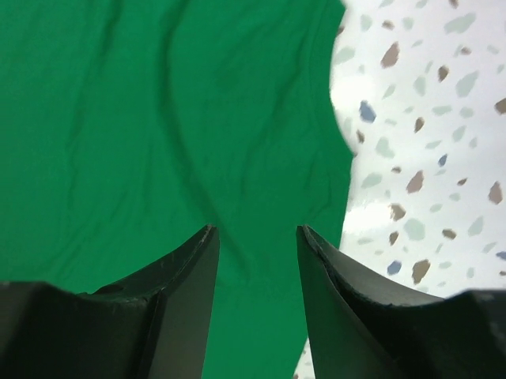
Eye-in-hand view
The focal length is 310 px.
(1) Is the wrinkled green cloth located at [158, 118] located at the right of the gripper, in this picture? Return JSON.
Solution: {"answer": false}
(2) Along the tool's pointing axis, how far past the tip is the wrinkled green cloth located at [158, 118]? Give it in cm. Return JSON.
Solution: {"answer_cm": 17.1}
